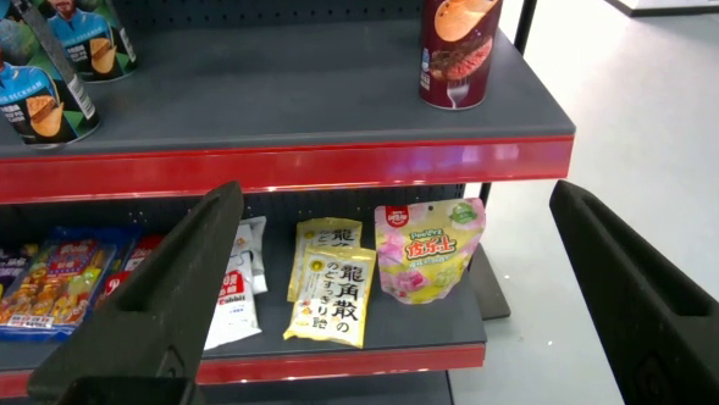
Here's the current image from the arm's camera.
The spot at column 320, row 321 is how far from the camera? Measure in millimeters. 684 millimeters
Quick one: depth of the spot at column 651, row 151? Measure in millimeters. 1943 millimeters
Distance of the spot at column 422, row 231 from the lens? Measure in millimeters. 672 millimeters
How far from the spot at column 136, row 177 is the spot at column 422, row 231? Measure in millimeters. 447 millimeters
